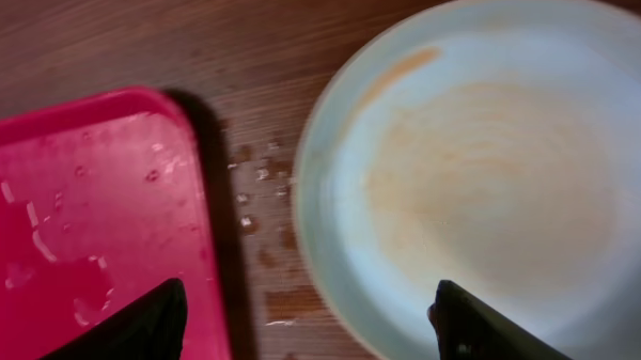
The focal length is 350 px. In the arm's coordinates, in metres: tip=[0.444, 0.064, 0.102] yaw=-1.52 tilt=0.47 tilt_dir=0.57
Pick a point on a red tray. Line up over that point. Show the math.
Red tray: pixel (67, 223)
Spot straight below the gripper: (356, 225)
Gap right in the picture ≈ -0.220 m
Gap up in the picture ≈ -0.012 m
Picture right, in the arm's axes = (cos(yaw), sin(yaw)) = (cos(-1.52), sin(-1.52)) = (0.051, -0.999)
Picture up, in the arm's axes = (-sin(yaw), cos(yaw)) = (0.999, 0.051)
Move = gap right · picture right + gap up · picture up = -0.220 · (0.051, -0.999) + (-0.012) · (0.999, 0.051) = (-0.023, 0.219) m
Goal = tip + move = (0.444, 0.064) + (-0.023, 0.219) = (0.421, 0.283) m
Distance to move = √((-0.023)² + 0.219²) = 0.220 m
Lined up before the move (within 0.02 m)? 0.220 ≥ 0.02, so no
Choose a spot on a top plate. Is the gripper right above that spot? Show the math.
Top plate: pixel (484, 160)
Spot straight below the gripper: (356, 225)
Gap right in the picture ≈ 0.068 m
Gap up in the picture ≈ 0.038 m
Picture right, in the arm's axes = (cos(yaw), sin(yaw)) = (cos(-1.52), sin(-1.52)) = (0.051, -0.999)
Picture up, in the arm's axes = (-sin(yaw), cos(yaw)) = (0.999, 0.051)
Move = gap right · picture right + gap up · picture up = 0.068 · (0.051, -0.999) + 0.038 · (0.999, 0.051) = (0.041, -0.066) m
Goal = tip + move = (0.444, 0.064) + (0.041, -0.066) = (0.485, -0.002) m
Distance to move = √(0.041² + (-0.066)²) = 0.078 m
Lined up (within 0.02 m)? 0.078 ≥ 0.02, so no
